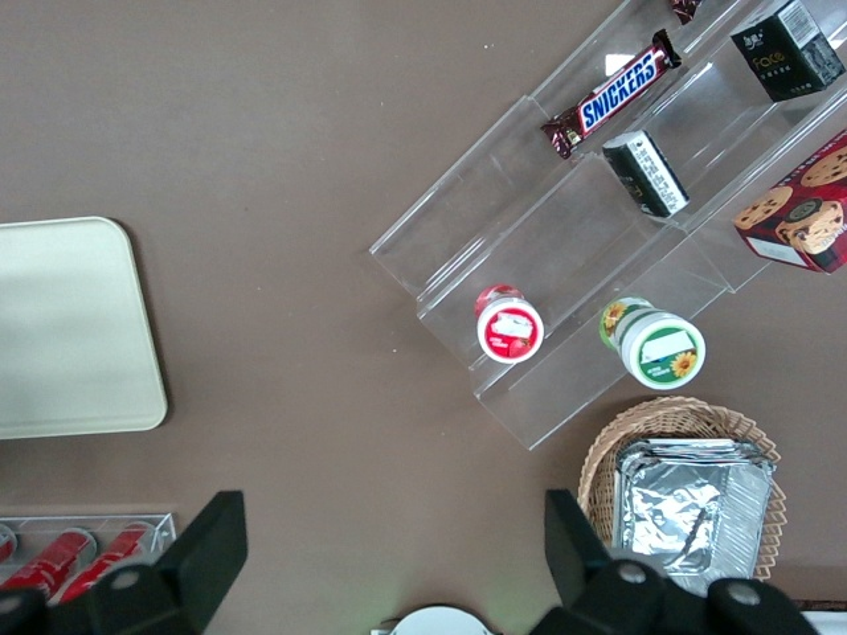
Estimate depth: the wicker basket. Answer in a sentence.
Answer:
It's roughly 61.7 cm from the lens.
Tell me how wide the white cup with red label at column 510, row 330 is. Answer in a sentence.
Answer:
It measures about 4.8 cm.
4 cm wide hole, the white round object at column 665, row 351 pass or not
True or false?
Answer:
false
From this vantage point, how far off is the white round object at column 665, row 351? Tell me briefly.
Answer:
Approximately 35.9 cm.
